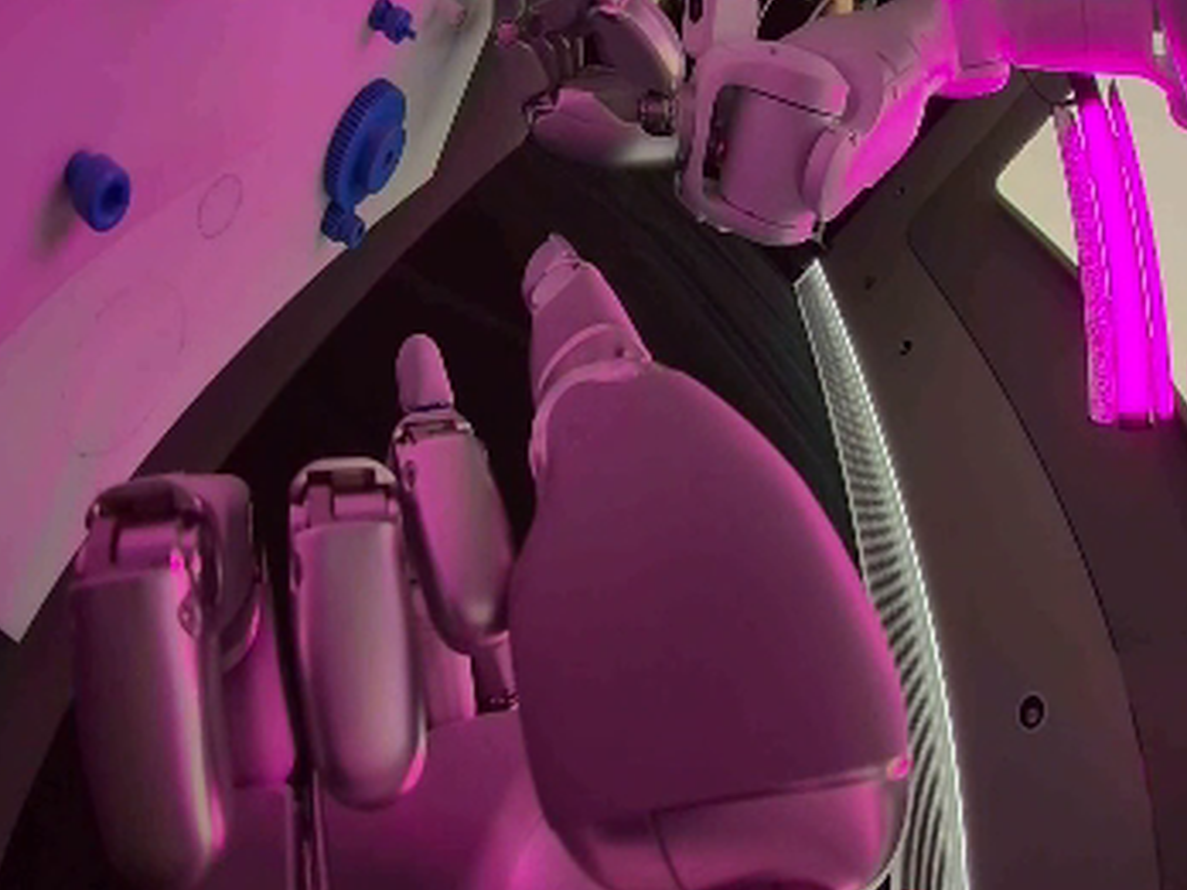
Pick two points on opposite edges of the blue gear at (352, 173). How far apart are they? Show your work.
Physical size: about 7.4 cm
Edge pixels: (324, 230), (396, 87)
Size in pixels = sqrt((396 - 324)^2 + (230 - 87)^2) = 160 px
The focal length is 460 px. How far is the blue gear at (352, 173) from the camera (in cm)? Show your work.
Distance = focal length * physical size / size in pixels = 460 * 7.4 / 160 = 21.3 cm
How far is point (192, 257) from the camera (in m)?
0.138
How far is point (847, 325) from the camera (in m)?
1.912
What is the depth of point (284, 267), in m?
0.215
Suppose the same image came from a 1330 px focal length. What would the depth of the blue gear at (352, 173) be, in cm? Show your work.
Distance = focal length * physical size / size in pixels = 1330 * 7.4 / 160 = 61.5 cm
